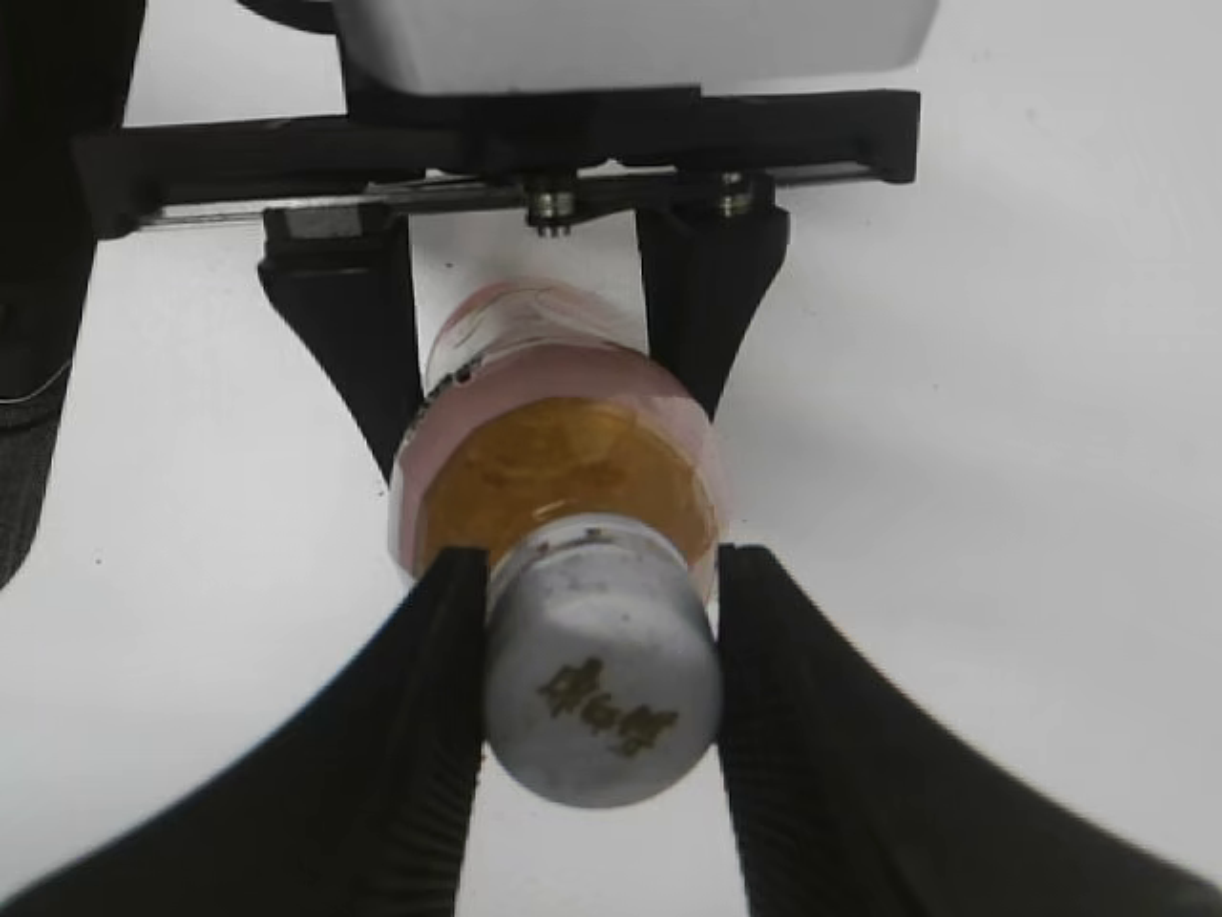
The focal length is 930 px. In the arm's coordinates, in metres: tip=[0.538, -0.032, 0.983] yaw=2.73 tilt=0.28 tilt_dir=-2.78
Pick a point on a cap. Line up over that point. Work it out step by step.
Cap: pixel (606, 690)
Where the gripper would land: (606, 620)
Offset right in the image: about -0.003 m
Offset up in the image: about 0.000 m
Image right, in the arm's axes = (cos(yaw), sin(yaw)) = (cos(2.73), sin(2.73)) = (-0.916, 0.400)
Image up, in the arm's axes = (-sin(yaw), cos(yaw)) = (-0.400, -0.916)
Move = offset right * image right + offset up * image up = -0.003 * (-0.916, 0.400) + 0.000 * (-0.400, -0.916) = (0.003, -0.001) m
Target = tip + move = (0.538, -0.032) + (0.003, -0.001) = (0.541, -0.033) m
Length of the move = sqrt(0.003^2 + (-0.001)^2) = 0.003 m
Lined up before moving (within 0.02 m)? 0.003 < 0.02, so yes
